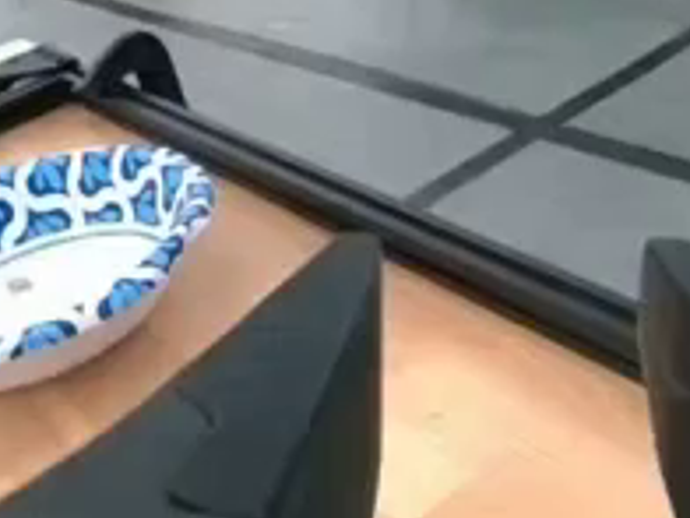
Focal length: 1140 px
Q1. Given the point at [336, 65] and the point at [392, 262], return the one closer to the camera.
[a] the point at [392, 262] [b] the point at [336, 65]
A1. a

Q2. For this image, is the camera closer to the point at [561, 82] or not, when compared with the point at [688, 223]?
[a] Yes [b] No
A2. b

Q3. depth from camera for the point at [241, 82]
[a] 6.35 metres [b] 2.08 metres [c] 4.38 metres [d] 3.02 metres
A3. d

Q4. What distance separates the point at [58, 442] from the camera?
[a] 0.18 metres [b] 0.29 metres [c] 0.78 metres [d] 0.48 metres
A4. d

